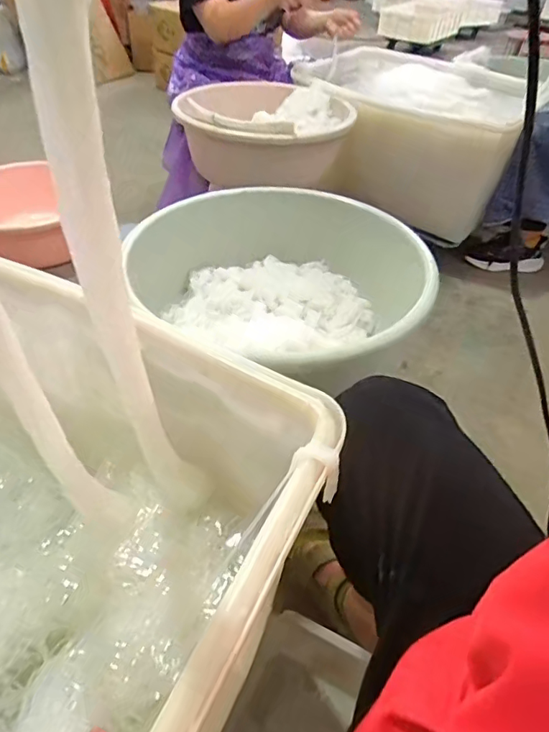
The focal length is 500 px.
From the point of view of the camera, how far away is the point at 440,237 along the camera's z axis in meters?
1.492

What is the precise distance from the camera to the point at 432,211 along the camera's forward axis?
1417 millimetres

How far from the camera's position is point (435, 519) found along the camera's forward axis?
0.470 meters

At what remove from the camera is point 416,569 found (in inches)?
18.17

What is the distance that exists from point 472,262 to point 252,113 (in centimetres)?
78.9

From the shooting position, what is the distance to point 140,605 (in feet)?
1.802

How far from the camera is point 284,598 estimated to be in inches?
33.68

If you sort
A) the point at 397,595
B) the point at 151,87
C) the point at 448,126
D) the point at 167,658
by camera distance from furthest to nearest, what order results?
the point at 151,87, the point at 448,126, the point at 167,658, the point at 397,595

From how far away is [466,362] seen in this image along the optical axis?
1.274 metres

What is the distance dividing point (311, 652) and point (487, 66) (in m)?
1.598

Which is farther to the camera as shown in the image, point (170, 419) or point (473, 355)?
point (473, 355)

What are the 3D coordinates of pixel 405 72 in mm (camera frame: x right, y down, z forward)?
(379, -846, 1444)

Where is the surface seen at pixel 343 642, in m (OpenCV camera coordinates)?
(0.096, 0.388, 0.702)

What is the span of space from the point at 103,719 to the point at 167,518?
210 mm

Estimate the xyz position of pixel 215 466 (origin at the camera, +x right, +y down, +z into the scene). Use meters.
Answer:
(-0.078, 0.134, 0.667)

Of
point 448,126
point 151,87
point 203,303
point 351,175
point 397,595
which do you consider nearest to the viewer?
point 397,595

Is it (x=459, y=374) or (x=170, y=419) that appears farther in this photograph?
(x=459, y=374)

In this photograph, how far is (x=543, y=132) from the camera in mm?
1256

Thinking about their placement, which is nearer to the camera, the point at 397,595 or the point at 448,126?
the point at 397,595

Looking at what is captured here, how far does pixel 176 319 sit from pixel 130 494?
0.307 meters

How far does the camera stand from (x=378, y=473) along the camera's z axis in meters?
0.482

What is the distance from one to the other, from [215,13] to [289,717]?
1.579m

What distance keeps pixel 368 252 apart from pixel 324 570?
0.833m
